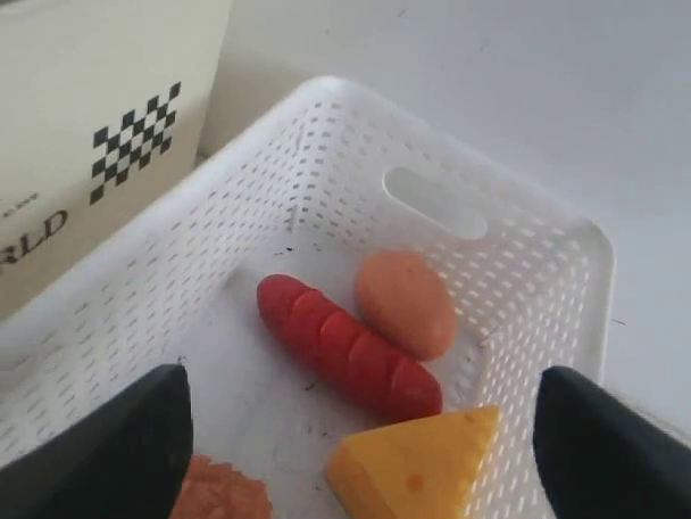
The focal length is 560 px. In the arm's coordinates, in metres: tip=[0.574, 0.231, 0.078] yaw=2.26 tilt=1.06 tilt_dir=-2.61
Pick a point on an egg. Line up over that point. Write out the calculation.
Egg: at (405, 303)
Spot straight below the gripper: (281, 516)
Offset right in the image ≈ 0.049 m
Offset up in the image ≈ 0.096 m
Image right, in the arm's axes = (cos(yaw), sin(yaw)) = (cos(2.26), sin(2.26)) = (-0.636, 0.772)
Image up, in the arm's axes = (-sin(yaw), cos(yaw)) = (-0.772, -0.636)
Move = offset right * image right + offset up * image up = 0.049 * (-0.636, 0.772) + 0.096 * (-0.772, -0.636) = (-0.105, -0.023) m
Goal = tip + move = (0.574, 0.231) + (-0.105, -0.023) = (0.469, 0.208) m
Length of the move = sqrt((-0.105)^2 + (-0.023)^2) = 0.107 m
Lined up already (within 0.02 m)? 0.107 >= 0.02, so no
